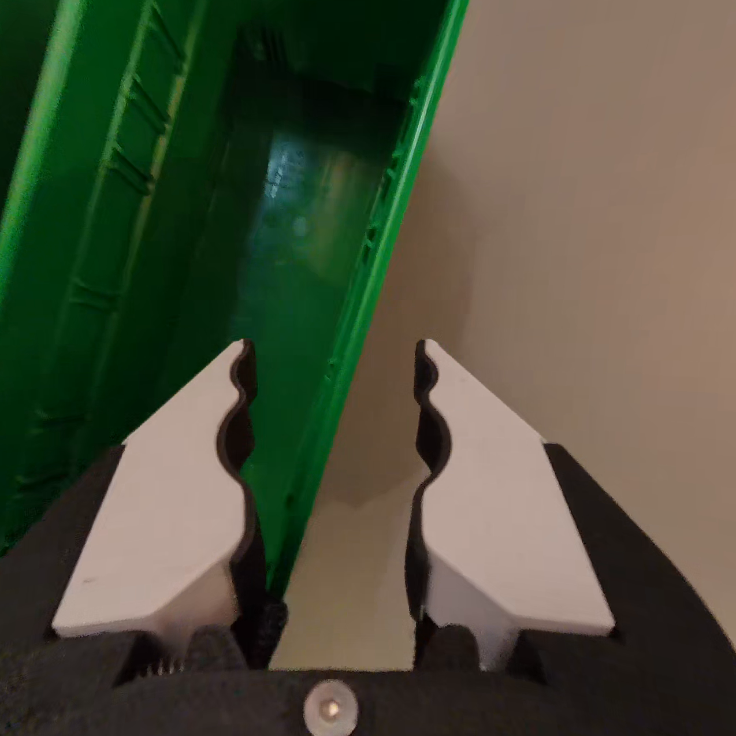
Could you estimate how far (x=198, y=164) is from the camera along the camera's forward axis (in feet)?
0.64

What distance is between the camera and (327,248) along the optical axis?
217 mm

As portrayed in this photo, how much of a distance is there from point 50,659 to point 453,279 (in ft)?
0.69

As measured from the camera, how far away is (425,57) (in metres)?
0.18

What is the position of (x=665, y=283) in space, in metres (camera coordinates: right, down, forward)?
(0.139, -0.039, 0.233)

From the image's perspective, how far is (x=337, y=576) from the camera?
0.751 ft

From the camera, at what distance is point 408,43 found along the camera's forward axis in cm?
18.2

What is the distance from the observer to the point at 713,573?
23.3cm

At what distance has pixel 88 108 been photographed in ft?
0.43

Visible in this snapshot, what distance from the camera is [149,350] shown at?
20.0 centimetres

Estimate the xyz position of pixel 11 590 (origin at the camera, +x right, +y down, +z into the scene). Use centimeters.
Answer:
(-5.0, 3.1, 6.0)

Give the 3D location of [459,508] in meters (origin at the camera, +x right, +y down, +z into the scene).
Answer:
(0.015, 0.024, 0.079)

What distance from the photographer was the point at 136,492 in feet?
0.25

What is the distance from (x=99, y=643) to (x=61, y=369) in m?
0.12
